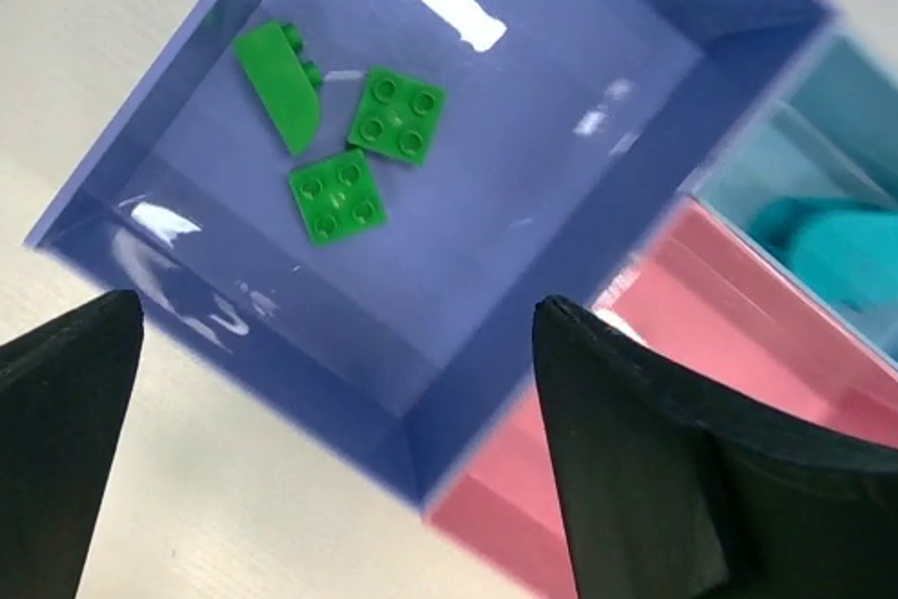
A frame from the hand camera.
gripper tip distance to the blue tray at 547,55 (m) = 0.19
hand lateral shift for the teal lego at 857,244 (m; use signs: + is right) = +0.21
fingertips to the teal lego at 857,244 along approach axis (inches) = 4
